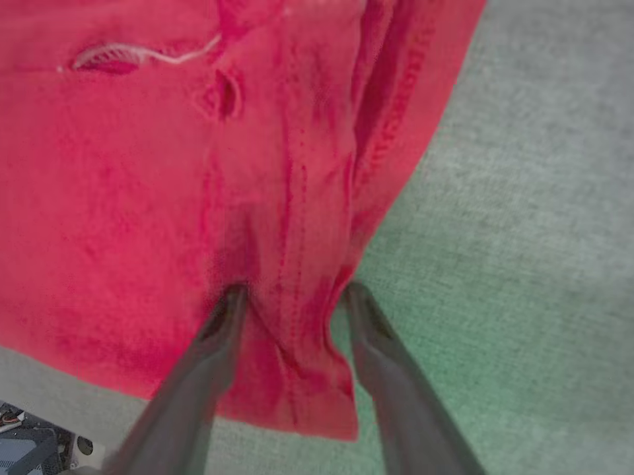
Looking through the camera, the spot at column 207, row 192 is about 0.10 m away.
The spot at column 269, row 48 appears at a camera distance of 0.08 m.
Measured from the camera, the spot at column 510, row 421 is 0.10 m away.
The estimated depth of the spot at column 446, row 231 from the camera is 0.09 m.
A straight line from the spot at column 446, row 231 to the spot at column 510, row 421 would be 0.06 m long.
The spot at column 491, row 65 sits 0.08 m from the camera.
